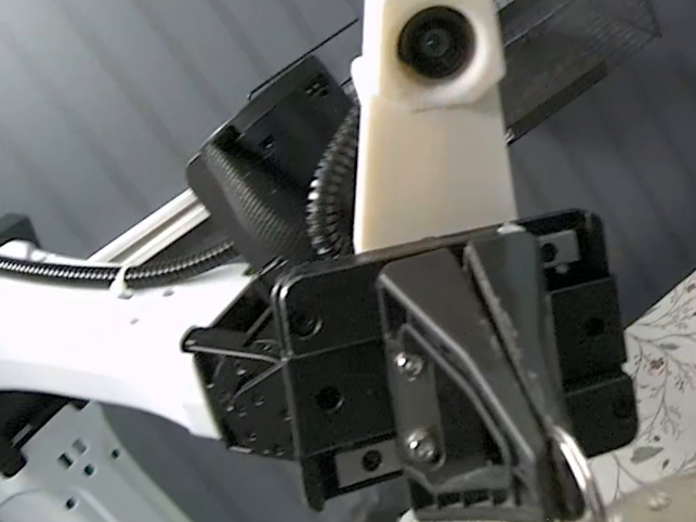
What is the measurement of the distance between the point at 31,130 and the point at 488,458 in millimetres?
700

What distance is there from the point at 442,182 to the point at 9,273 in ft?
1.083

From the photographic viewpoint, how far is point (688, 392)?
645 mm

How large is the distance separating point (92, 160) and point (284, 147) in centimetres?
56.4

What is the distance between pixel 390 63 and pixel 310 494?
0.117 metres

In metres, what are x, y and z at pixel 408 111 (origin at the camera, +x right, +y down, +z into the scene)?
(0.017, -0.039, 0.201)

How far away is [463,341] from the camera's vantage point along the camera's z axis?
17.2 cm

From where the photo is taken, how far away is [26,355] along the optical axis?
0.436 meters

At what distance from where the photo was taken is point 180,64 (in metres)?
0.780

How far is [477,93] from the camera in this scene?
19.6 cm

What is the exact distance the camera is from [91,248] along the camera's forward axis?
0.823m

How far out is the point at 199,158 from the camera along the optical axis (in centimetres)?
30.4

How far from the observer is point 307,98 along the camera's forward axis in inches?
11.15

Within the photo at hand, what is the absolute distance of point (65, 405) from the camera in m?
0.530

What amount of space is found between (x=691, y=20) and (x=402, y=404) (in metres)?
0.749

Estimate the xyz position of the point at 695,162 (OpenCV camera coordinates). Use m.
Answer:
(0.421, -0.107, 0.822)

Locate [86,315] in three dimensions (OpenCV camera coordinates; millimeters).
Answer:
(-120, 20, 414)

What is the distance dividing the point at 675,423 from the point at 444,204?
512 millimetres
